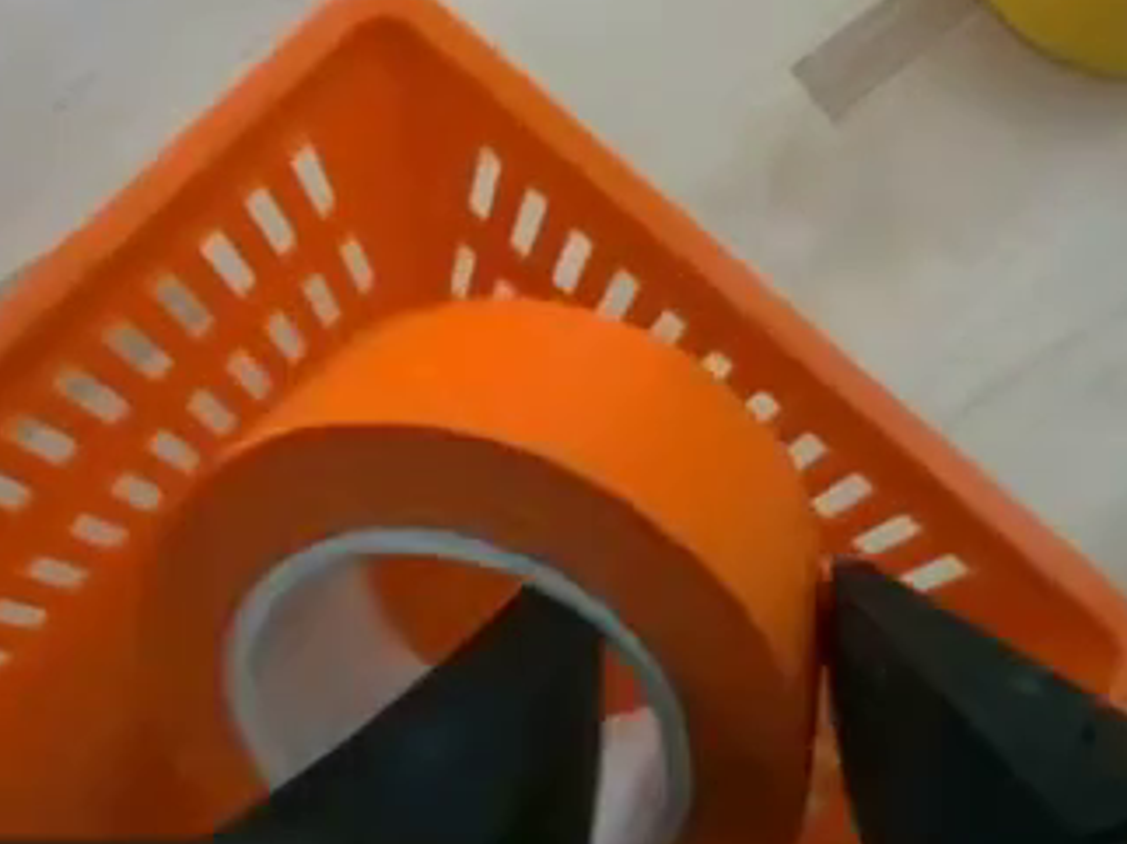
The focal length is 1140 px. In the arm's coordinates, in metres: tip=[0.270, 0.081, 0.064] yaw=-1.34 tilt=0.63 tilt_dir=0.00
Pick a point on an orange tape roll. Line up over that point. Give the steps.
Orange tape roll: at (537, 436)
Going straight down, the gripper lands at: (720, 612)
Error right in the image ≈ -0.020 m
Error up in the image ≈ 0.011 m
Image right, in the arm's axes = (cos(yaw), sin(yaw)) = (cos(-1.34), sin(-1.34)) = (0.229, -0.973)
Image up, in the arm's axes = (-sin(yaw), cos(yaw)) = (0.973, 0.229)
Move = error right * image right + error up * image up = -0.020 * (0.229, -0.973) + 0.011 * (0.973, 0.229) = (0.006, 0.022) m
Target = tip + move = (0.270, 0.081) + (0.006, 0.022) = (0.276, 0.103) m
Distance to move = sqrt(0.006^2 + 0.022^2) = 0.023 m
Lined up already (within 0.02 m)? 0.023 >= 0.02, so no
